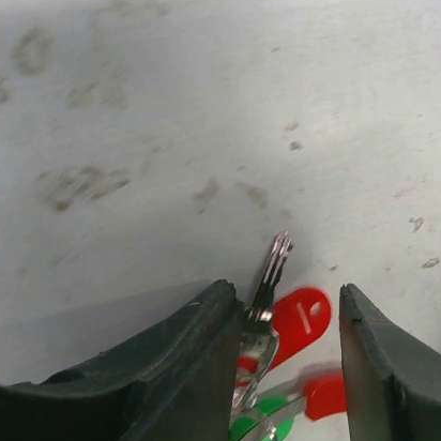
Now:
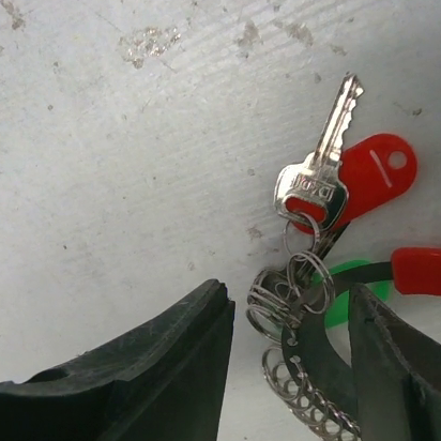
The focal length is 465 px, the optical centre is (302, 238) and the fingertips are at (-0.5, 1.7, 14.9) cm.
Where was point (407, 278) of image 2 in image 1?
[316, 412]
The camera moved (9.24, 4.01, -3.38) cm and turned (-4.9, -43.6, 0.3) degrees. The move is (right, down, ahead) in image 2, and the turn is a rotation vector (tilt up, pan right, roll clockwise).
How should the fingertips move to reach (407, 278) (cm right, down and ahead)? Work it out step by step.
In image 1: (316, 412)
Lens distortion: small
Without the rotation = (316, 412) rotated by (4.9, 43.6, -0.3) degrees = (764, 426)
Disparity in x = 764 - 407 = 357 px
Pixels from centre = 764 - 302 = 462 px
Depth = (focal length × move right - pixels from centre × move ahead) / disparity = (465 × 9.24 - 462 × (-3.38)) / 357 = (4296.6 - (-1561.56)) / 357 = 5858.16 / 357 = 16.4 cm
Right of the camera = (x - centre x) × depth / focal length = (407 - 302) × 16.4 / 465 = 3.7 cm
Down from the camera = (y - centre y) × depth / focal length = (278 - 238) × 16.4 / 465 = 1.4 cm
Offset = (right, down, depth) - fingertips = (3.7, 1.4, 16.4) - (-0.5, 1.7, 14.9) = (4.2, -0.3, 1.5) cm
If I closed now, would that point be between the fingertips? maybe
